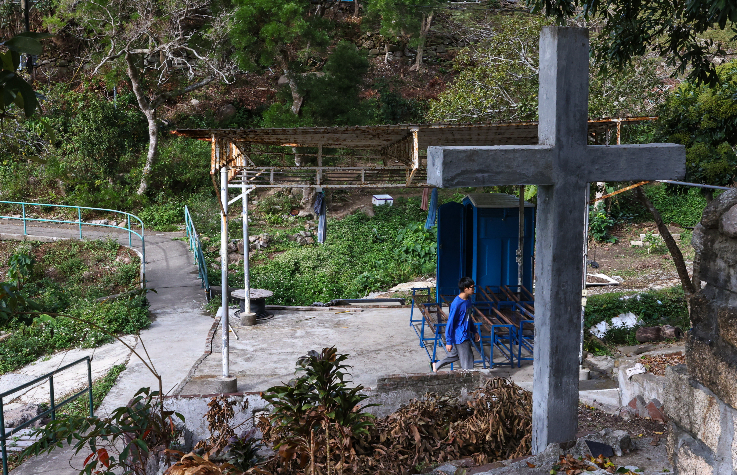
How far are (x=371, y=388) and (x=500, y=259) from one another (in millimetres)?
3602

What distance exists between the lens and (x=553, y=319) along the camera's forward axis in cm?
334

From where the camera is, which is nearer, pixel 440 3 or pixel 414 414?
pixel 414 414

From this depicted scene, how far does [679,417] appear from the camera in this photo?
8.23 ft

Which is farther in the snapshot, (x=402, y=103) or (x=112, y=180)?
(x=402, y=103)

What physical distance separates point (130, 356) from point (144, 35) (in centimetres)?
1418

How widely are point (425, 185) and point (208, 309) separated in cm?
565

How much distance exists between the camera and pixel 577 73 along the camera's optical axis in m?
3.29

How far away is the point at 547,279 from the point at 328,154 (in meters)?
20.3

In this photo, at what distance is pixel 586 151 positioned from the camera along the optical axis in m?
3.33

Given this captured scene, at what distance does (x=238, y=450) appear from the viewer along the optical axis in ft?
12.5

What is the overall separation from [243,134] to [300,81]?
14257 millimetres

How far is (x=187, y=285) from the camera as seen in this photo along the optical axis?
14609 millimetres

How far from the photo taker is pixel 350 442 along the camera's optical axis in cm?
364

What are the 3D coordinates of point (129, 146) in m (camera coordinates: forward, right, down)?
(23.11, -9.79, -3.74)

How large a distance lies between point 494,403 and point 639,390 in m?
2.05

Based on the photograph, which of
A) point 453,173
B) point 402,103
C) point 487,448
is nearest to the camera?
point 453,173

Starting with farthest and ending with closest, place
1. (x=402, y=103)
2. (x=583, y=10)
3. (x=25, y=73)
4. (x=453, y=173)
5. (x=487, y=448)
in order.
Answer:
(x=402, y=103) > (x=25, y=73) > (x=583, y=10) > (x=487, y=448) > (x=453, y=173)

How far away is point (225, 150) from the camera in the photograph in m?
8.42

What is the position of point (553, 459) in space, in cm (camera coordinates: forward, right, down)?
(302, 99, 119)

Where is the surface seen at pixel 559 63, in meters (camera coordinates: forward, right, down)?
(3.24, 1.09, -1.00)

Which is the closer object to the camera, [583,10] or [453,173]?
[453,173]

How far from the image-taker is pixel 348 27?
1234 inches
